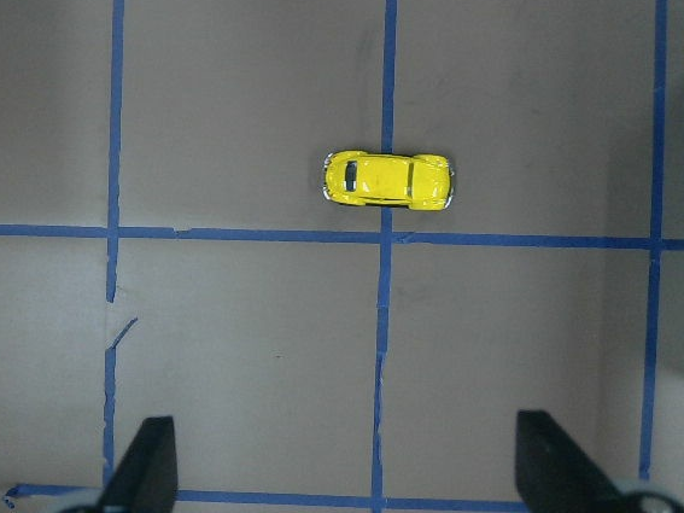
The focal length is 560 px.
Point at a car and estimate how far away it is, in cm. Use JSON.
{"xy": [361, 178], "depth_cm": 48.2}
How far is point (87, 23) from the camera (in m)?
0.50
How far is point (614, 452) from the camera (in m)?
0.50
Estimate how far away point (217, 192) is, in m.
0.51
